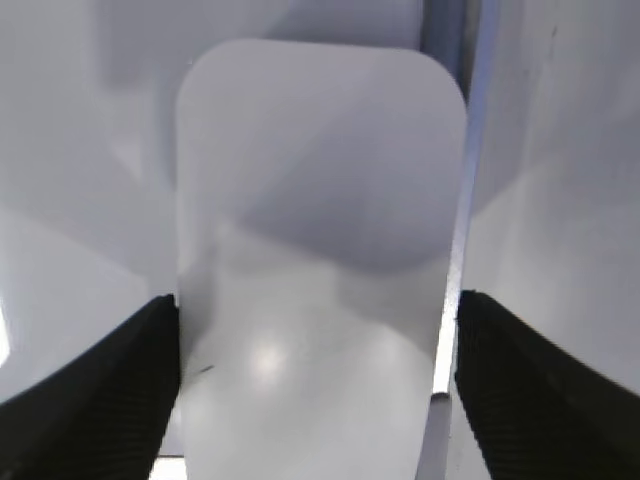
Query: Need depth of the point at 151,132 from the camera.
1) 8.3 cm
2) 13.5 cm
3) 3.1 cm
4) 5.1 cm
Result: 2) 13.5 cm
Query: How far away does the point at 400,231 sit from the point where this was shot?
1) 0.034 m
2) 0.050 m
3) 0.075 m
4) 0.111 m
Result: 4) 0.111 m
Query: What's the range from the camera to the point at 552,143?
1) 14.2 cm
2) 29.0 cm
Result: 1) 14.2 cm
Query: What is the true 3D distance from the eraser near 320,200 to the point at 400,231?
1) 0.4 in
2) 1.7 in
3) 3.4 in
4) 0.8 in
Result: 4) 0.8 in
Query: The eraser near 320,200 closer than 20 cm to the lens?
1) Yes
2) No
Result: 1) Yes
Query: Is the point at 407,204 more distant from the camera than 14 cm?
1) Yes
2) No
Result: 2) No
